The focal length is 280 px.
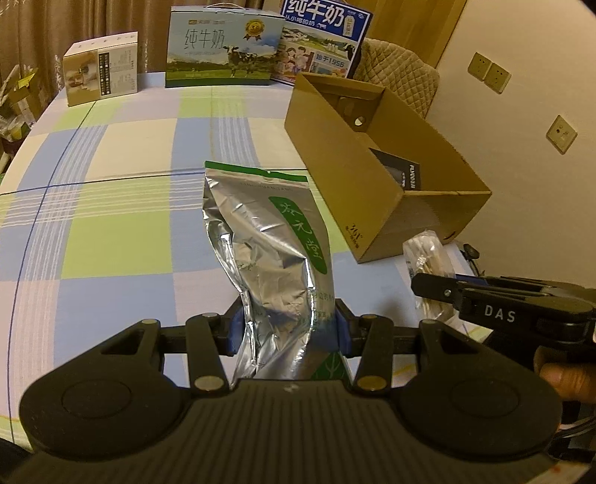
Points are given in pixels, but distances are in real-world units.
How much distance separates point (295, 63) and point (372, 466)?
78.1 cm

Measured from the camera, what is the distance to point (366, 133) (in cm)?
60.1

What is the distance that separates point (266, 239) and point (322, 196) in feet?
0.995

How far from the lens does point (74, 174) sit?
0.331m

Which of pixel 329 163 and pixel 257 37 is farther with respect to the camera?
pixel 257 37

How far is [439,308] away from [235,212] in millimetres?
165

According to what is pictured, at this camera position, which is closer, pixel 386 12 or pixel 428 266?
pixel 428 266

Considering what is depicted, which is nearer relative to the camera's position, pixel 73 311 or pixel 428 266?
pixel 428 266

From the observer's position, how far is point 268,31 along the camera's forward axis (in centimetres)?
52.3

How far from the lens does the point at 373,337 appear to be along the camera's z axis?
8.5cm

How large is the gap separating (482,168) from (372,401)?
98.3 centimetres

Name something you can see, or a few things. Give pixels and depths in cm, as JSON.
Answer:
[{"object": "small beige printed carton", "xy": [100, 69], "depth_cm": 41.0}, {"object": "dark blue milk carton box", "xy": [323, 44], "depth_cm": 58.0}]

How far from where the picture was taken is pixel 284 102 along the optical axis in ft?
1.987

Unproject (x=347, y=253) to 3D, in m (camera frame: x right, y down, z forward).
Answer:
(0.074, 0.022, 0.366)

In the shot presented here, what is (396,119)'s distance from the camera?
50.5 cm

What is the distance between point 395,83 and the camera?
0.792 meters

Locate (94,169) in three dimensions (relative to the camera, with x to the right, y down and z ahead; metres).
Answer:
(-0.311, -0.105, 0.348)

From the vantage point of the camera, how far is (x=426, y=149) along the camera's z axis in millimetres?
450
